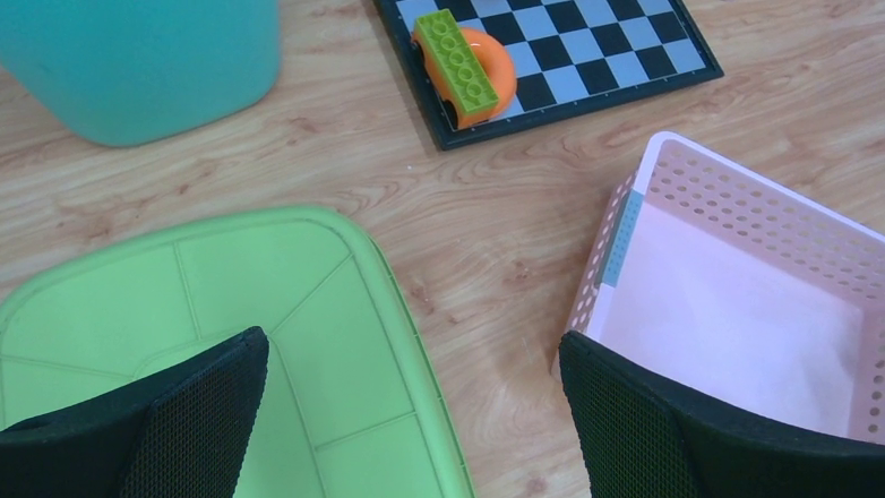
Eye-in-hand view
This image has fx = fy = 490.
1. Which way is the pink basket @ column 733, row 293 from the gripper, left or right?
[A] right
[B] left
A
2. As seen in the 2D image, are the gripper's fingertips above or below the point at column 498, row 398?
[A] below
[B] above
B
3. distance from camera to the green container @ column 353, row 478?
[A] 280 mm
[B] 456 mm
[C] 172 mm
A
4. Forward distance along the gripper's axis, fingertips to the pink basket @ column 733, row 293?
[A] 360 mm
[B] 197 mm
B
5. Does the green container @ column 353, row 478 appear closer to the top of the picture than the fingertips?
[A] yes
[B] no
B
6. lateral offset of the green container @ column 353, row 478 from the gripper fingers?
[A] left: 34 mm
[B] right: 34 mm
A
